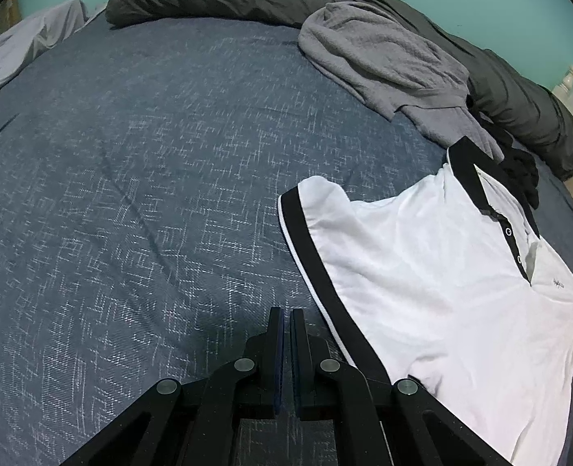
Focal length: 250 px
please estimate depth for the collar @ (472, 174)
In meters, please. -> approximately 0.283 meters
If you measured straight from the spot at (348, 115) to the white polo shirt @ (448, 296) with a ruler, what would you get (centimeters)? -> approximately 24.1 centimeters
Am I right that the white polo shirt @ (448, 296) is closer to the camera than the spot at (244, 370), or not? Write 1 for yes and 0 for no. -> 0
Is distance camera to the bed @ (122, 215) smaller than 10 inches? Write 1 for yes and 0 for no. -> 1
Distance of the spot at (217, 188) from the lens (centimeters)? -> approximately 18.9 centimeters
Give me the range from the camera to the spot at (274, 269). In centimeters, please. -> approximately 16.5 centimeters
